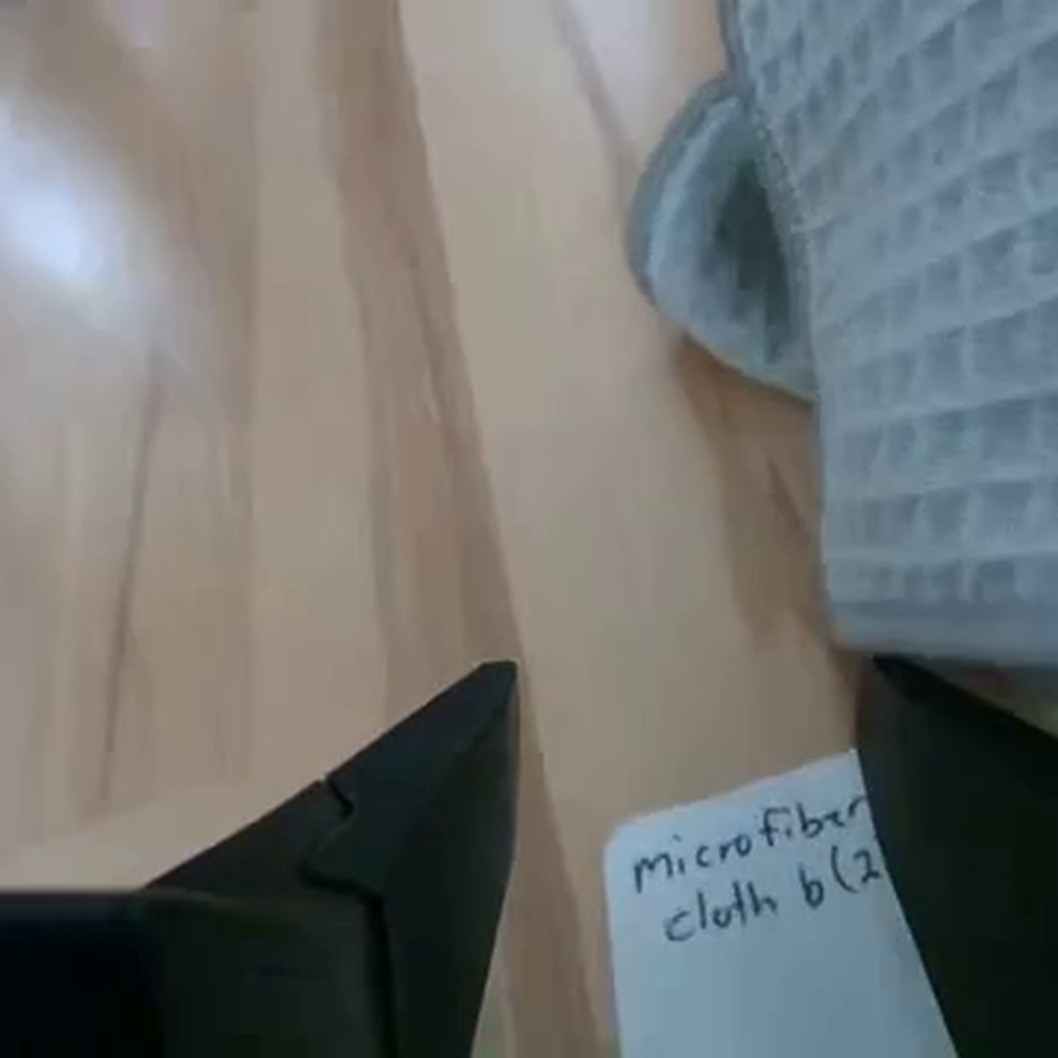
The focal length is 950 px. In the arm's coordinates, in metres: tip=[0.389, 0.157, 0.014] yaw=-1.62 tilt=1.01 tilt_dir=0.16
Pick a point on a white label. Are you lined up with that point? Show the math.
White label: at (783, 900)
Going straight down, the gripper lands at: (732, 781)
Offset right in the image ≈ 0.005 m
Offset up in the image ≈ -0.017 m
Image right, in the arm's axes = (cos(yaw), sin(yaw)) = (cos(-1.62), sin(-1.62)) = (-0.049, -0.999)
Image up, in the arm's axes = (-sin(yaw), cos(yaw)) = (0.999, -0.049)
Move = offset right × image right + offset up × image up = 0.005 × (-0.049, -0.999) + (-0.017) × (0.999, -0.049) = (-0.017, -0.004) m
New position = tip + move = (0.389, 0.157) + (-0.017, -0.004) = (0.372, 0.153) m
Distance to move = √((-0.017)² + (-0.004)²) = 0.017 m
Lined up (within 0.02 m)? 0.017 < 0.02, so yes
